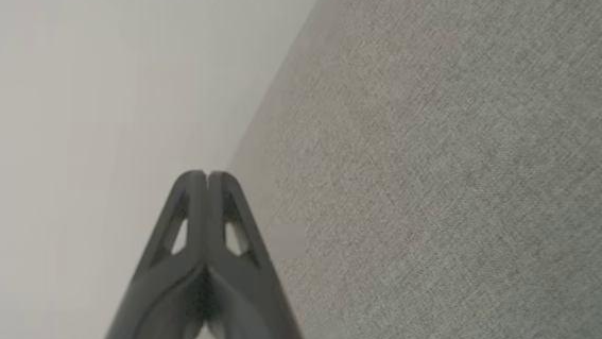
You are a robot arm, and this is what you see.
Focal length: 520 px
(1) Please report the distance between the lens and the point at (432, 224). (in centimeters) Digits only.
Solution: 21.9
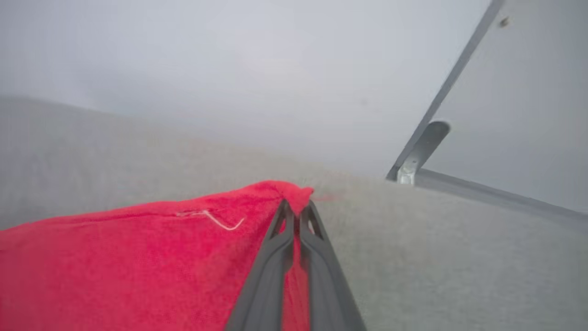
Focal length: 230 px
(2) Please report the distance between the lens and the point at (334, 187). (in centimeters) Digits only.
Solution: 25.0
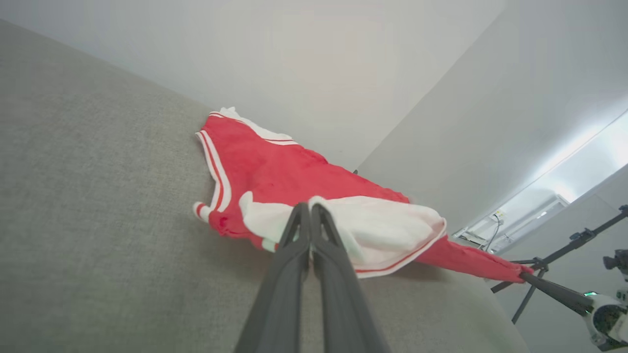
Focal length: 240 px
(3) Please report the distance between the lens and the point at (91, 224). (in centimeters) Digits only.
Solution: 15.9
